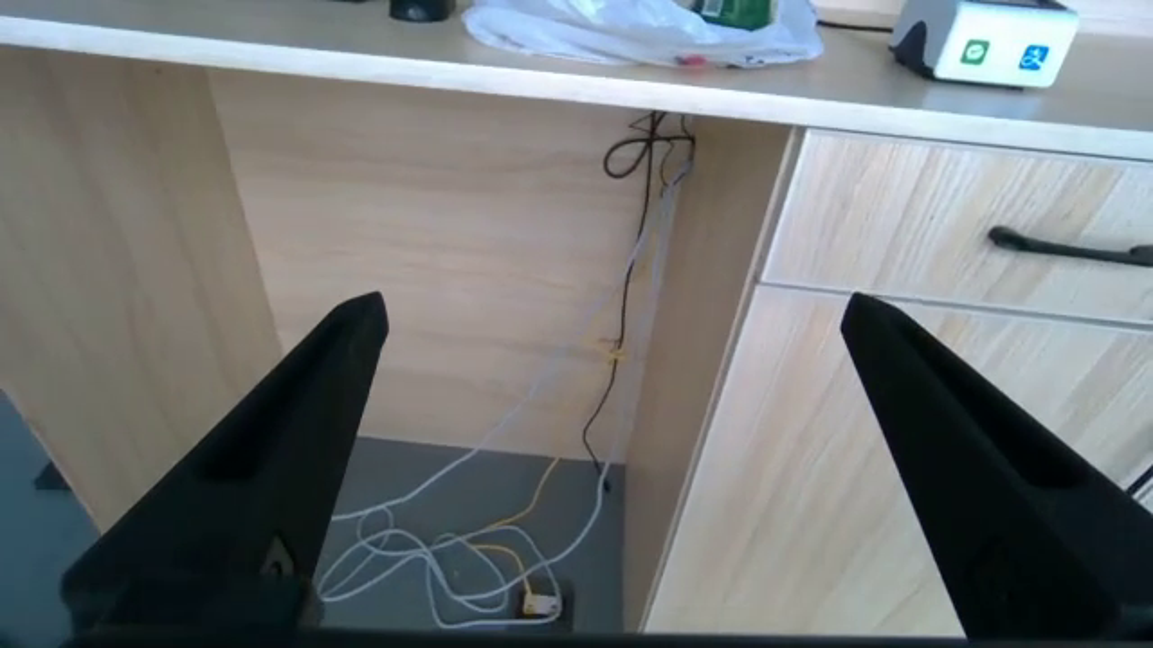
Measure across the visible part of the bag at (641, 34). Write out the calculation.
True size ~ 29.0 cm
Edges: (471, 34), (817, 34)
Size in the image = 817 - 471 = 346 px
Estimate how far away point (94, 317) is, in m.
0.806
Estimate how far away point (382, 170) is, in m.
1.026
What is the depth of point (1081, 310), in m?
0.480
